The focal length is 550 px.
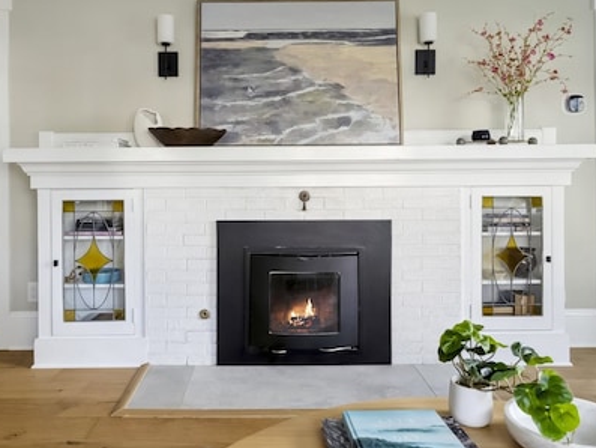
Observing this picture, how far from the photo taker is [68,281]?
10.0 feet

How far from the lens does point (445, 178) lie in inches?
119

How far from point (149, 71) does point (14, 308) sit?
1.61m

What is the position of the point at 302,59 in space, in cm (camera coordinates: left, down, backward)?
(-3, -96, -320)

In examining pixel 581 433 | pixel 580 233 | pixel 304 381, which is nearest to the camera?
pixel 581 433

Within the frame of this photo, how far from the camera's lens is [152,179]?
2990 mm

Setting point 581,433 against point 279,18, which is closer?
point 581,433

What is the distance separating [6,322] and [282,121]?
2009mm

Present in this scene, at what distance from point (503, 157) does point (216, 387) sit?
189cm

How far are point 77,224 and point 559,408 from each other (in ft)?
8.68

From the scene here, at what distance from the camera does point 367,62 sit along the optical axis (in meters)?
3.21

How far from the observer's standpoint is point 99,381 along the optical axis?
2.79m

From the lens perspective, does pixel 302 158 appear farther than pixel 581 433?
Yes

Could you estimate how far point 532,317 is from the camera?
10.2 ft

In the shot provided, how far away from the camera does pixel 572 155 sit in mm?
2943

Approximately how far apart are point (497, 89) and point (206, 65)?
1.73 metres

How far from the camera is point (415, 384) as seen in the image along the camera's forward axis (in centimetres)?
273

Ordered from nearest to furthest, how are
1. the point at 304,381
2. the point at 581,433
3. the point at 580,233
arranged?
the point at 581,433
the point at 304,381
the point at 580,233

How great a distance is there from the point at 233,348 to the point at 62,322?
3.09ft

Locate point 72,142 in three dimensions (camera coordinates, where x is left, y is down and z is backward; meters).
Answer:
(1.31, -0.48, -3.19)

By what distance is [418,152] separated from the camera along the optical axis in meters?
2.91

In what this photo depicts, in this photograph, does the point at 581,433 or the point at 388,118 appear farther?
the point at 388,118

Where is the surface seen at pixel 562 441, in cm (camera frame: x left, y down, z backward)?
(-53, 43, -114)
